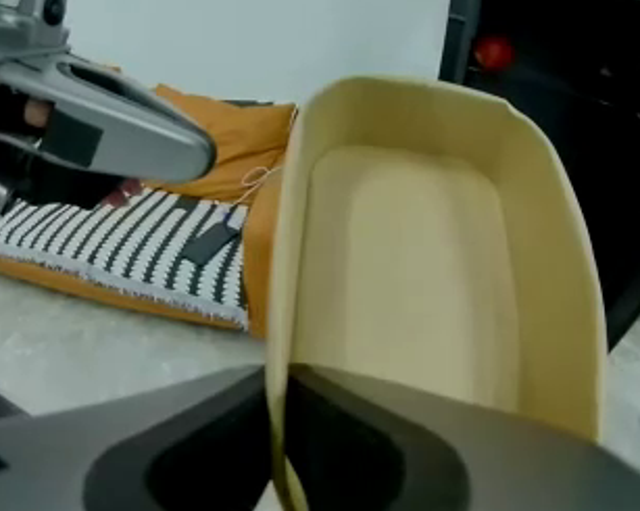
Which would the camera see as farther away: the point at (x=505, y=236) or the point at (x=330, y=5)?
Of the pair the point at (x=505, y=236) and the point at (x=330, y=5), the one farther out is the point at (x=330, y=5).
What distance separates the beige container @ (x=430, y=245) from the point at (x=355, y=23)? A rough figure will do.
The 3D distance between the beige container @ (x=430, y=245) and the point at (x=355, y=23) comes to 102 centimetres.
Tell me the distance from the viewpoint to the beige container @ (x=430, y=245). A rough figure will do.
The beige container @ (x=430, y=245) lies at roughly 16 centimetres from the camera.
